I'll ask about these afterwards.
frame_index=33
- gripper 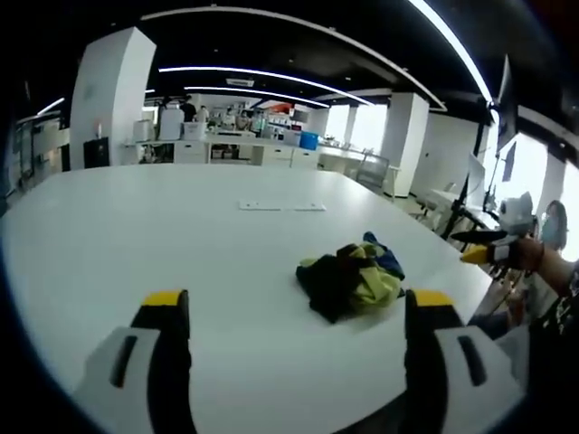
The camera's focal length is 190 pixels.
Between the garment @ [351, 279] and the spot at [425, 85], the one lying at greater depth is the spot at [425, 85].
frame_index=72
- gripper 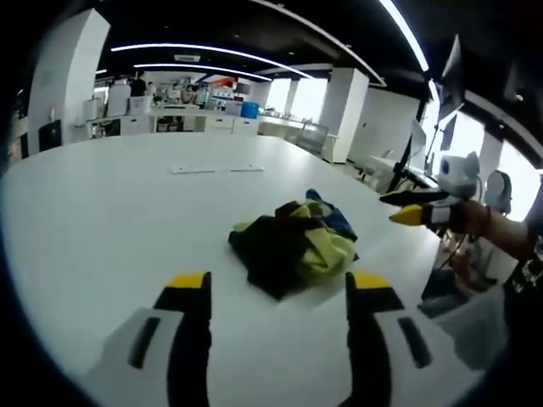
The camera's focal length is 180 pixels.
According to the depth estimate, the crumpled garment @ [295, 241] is 0.8 ft from the camera.
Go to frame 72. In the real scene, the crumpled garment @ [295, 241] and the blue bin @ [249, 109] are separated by 8.7 ft, point to point.
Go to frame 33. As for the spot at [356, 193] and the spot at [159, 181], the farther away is the spot at [356, 193].
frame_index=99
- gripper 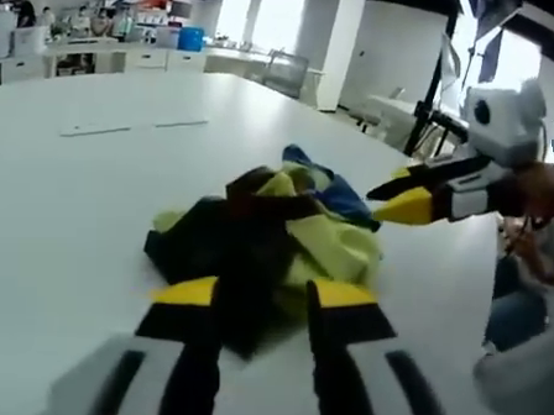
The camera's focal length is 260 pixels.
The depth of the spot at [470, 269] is 0.9 ft.
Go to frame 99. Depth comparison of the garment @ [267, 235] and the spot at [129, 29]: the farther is the spot at [129, 29].
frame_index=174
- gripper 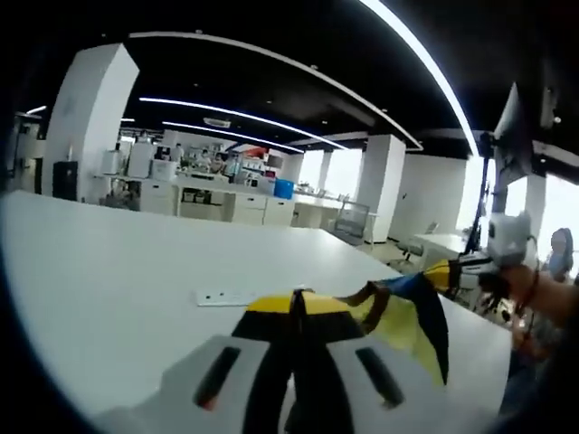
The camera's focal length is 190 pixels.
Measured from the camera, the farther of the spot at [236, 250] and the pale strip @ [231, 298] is the spot at [236, 250].
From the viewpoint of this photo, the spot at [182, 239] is 1.9 ft away.
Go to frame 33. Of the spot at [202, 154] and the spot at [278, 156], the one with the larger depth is the spot at [278, 156].
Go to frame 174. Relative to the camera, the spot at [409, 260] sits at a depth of 9.9 ft.
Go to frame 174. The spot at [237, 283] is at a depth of 1.4 ft.
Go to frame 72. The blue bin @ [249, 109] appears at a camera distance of 8.0 ft.
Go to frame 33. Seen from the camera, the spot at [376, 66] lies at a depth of 8.8 ft.
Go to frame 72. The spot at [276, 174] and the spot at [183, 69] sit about 21.4 ft from each other.
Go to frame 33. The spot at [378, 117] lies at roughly 15.1 ft from the camera.
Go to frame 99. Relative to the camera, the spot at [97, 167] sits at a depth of 0.9 ft.
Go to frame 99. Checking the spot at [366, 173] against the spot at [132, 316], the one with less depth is the spot at [132, 316].
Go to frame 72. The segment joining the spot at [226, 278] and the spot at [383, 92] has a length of 18.1 ft.
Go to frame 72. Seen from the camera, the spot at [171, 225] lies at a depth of 0.9 ft.
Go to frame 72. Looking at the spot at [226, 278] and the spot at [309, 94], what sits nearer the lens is the spot at [226, 278].
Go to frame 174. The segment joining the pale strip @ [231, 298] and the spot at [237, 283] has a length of 0.2 ft.
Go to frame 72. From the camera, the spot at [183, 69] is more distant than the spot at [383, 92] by 1.8 ft.
